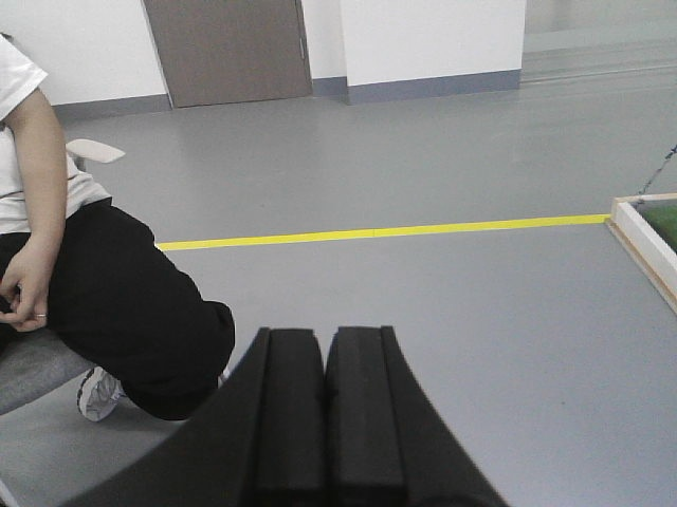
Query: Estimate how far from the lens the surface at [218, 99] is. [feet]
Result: Estimated at 11 feet.
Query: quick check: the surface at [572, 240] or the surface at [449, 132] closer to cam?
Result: That would be the surface at [572, 240].
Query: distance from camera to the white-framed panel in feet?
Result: 5 feet, roughly.
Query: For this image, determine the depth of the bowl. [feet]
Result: I don't see the bowl anywhere in the frame.
